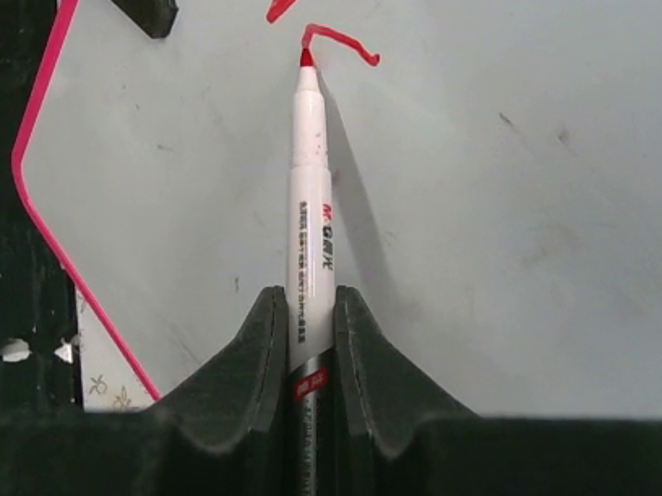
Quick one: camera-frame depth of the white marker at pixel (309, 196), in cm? about 13.6 cm
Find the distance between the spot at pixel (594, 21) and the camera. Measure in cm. about 11.3 cm
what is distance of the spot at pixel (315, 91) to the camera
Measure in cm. about 15.0 cm
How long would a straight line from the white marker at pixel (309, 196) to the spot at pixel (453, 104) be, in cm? about 3.7 cm
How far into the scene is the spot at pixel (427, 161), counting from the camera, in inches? about 5.8 in
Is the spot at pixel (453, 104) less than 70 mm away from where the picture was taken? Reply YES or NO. NO
